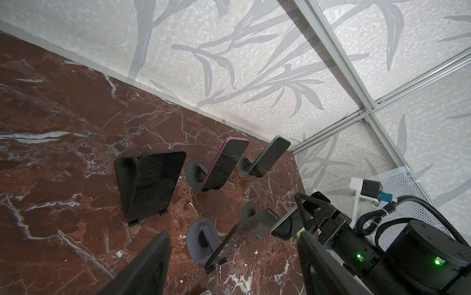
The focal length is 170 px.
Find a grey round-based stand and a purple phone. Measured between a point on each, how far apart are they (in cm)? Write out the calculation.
Grey round-based stand: pixel (203, 243), depth: about 37.4 cm
Purple phone: pixel (231, 151), depth: about 36.0 cm
Difference across the image: about 20.5 cm
Depth difference = 37.4 - 36.0 = 1.4 cm
Distance = sqrt(difference across the image^2 + depth difference^2) = sqrt(20.5^2 + 1.4^2) = 20.5 cm
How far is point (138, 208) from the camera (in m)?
0.279
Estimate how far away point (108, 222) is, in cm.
28.6
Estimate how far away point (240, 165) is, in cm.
55.7
